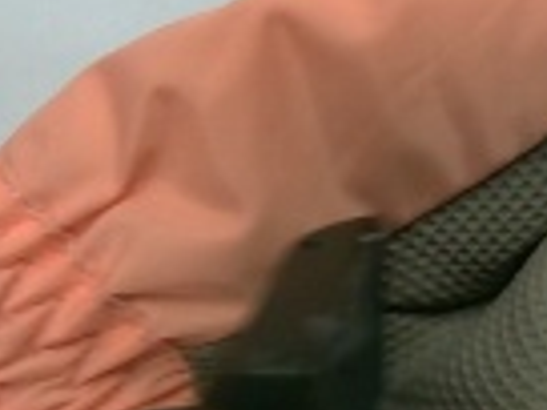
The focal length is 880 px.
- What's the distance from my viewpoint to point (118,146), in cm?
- 12.5 centimeters.
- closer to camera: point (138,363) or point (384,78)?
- Point (384,78) is nearer.
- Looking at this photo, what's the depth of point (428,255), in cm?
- Looks like 10.8 centimeters.
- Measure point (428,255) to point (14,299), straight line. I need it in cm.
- They're about 5.6 centimeters apart.
